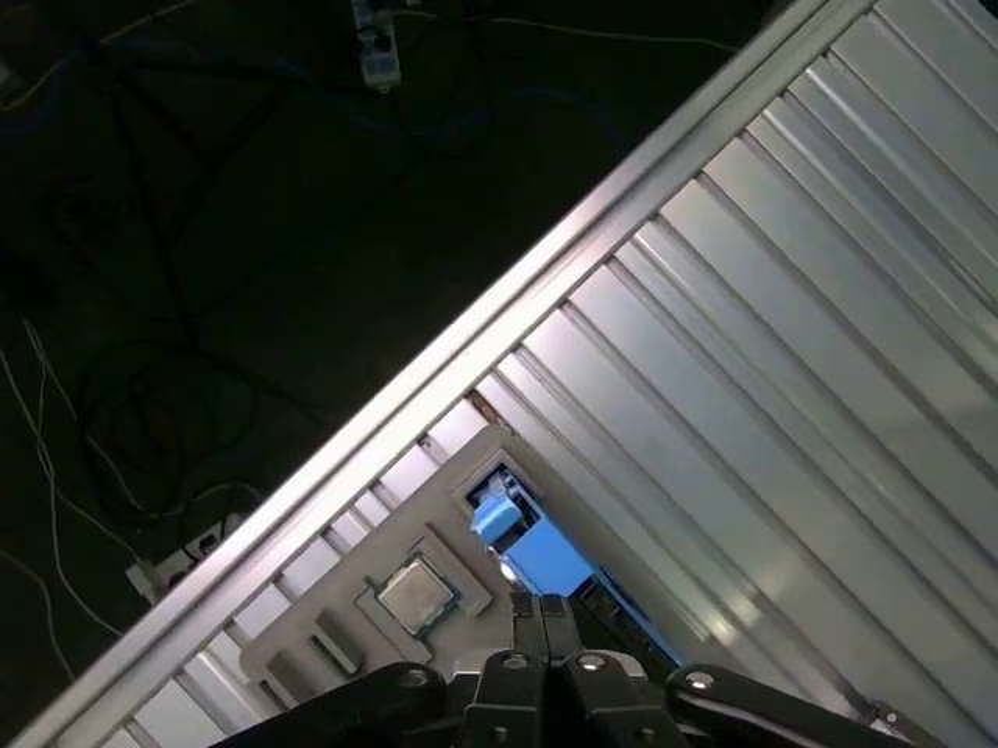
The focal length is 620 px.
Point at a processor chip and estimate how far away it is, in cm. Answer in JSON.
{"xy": [414, 596], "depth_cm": 34.5}
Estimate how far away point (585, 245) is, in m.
0.381
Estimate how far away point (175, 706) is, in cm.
35.5
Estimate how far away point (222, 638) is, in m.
0.359
